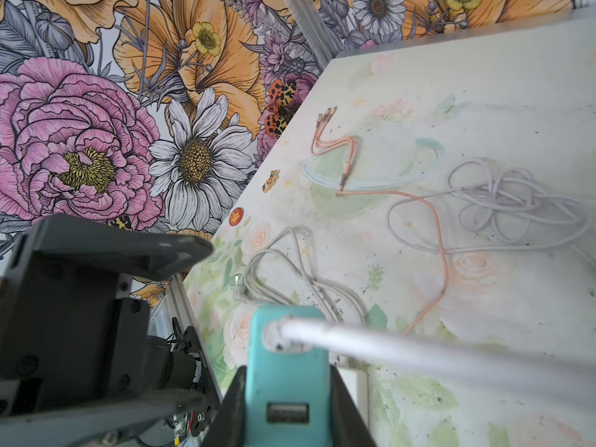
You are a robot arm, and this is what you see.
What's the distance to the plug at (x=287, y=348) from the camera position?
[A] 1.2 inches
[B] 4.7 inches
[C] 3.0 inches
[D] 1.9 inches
[C]
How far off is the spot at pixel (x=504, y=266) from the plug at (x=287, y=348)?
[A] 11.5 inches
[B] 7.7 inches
[A]
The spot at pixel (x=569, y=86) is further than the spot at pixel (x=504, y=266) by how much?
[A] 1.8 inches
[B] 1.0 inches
[A]
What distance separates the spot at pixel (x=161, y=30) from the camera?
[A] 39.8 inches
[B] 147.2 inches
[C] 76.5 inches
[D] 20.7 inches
[D]
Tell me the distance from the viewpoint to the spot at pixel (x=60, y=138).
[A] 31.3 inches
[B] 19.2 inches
[B]
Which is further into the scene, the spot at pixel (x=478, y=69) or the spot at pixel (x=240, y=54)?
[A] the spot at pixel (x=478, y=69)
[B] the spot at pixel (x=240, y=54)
[B]
